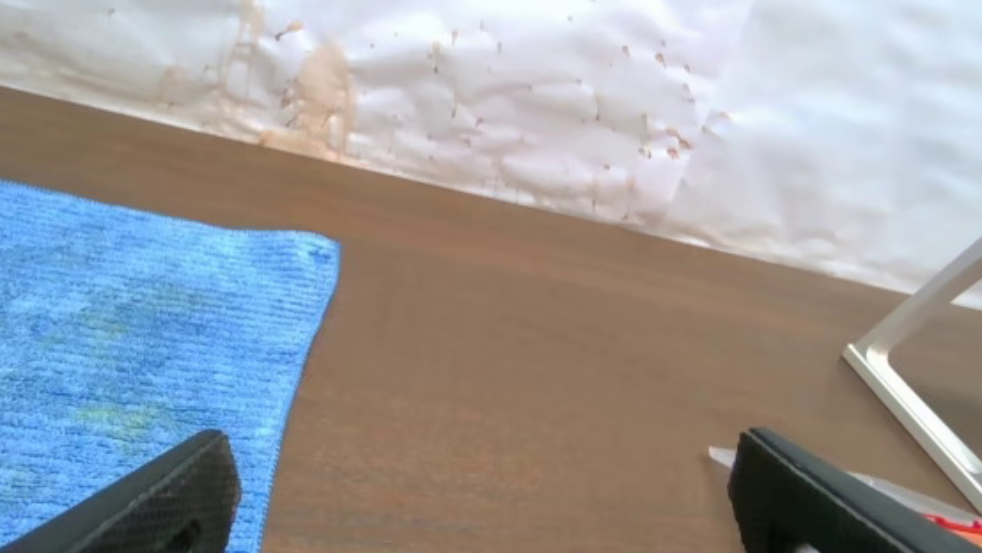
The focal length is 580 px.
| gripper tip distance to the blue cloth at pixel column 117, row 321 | 308 mm |
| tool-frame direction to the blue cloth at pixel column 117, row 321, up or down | down |
